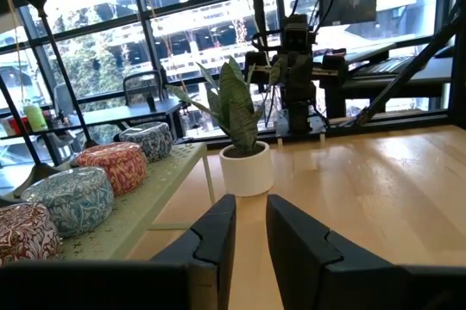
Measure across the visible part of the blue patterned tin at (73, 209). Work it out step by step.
True size: about 5.1 cm
Endpoints: (58, 173), (83, 231)
Apparent size = sqrt((83 - 58)^2 + (231 - 173)^2) = 63 px
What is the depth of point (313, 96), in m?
0.67
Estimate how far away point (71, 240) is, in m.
0.20
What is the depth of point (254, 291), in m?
0.30
